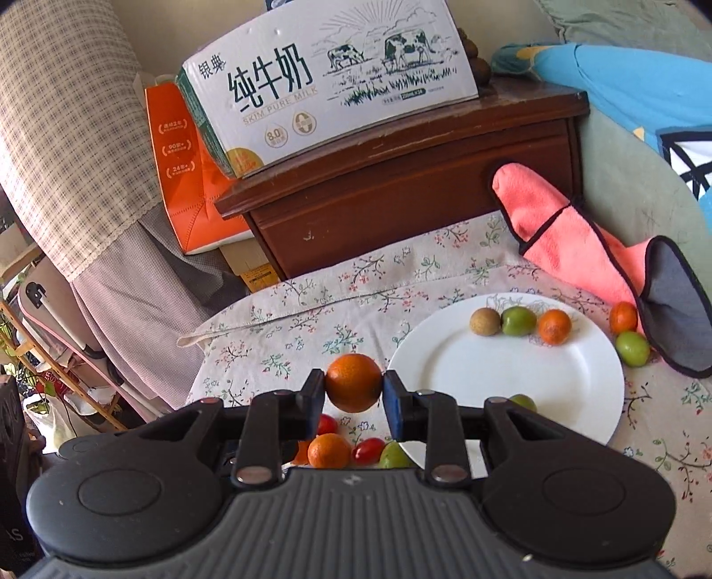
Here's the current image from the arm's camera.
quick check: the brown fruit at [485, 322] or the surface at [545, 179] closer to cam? the brown fruit at [485, 322]
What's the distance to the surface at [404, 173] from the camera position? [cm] 36.9 cm
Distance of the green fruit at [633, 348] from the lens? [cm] 20.1 cm
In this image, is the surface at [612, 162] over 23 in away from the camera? no
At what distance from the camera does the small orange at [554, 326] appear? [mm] 243 mm
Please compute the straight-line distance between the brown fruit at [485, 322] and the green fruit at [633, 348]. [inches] 5.6 in
